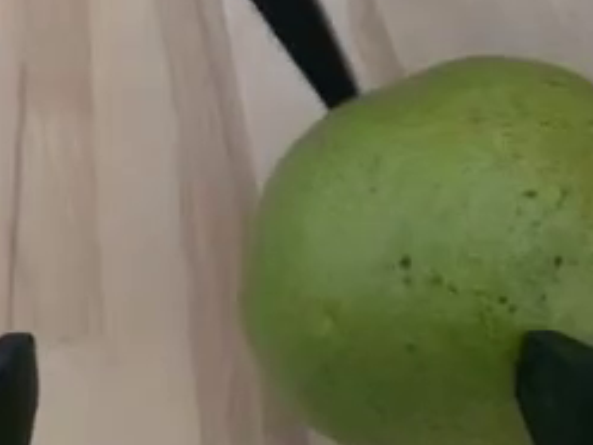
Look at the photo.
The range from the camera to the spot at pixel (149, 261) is 20 cm.
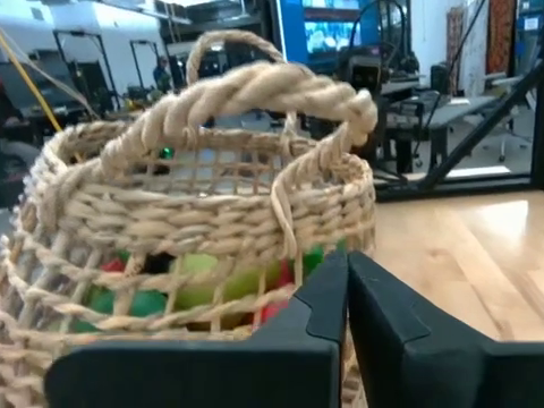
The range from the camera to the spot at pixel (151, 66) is 501 cm.
